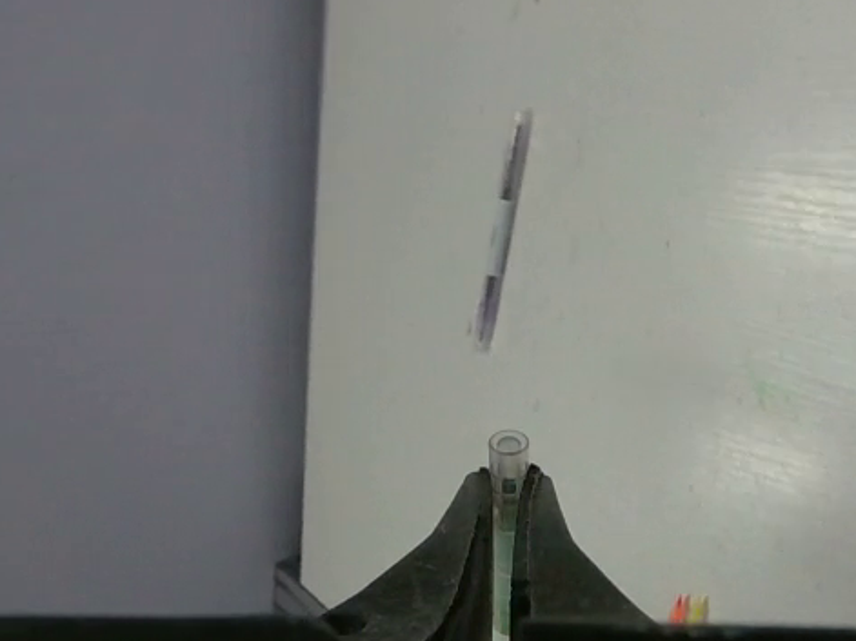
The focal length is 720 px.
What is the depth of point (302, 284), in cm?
67.1
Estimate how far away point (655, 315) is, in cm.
38.3
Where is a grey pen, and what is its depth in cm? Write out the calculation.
Pixel: (518, 140)
Opposite edges: (480, 349), (524, 112)
Size in pixels = √((524 − 480)² + (349 − 112)²) = 241 px
Real size ≈ 15.3 cm
Depth = focal length × real size / size in pixels = 720 × 15.3 / 241 = 45.7 cm
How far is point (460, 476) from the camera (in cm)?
51.6
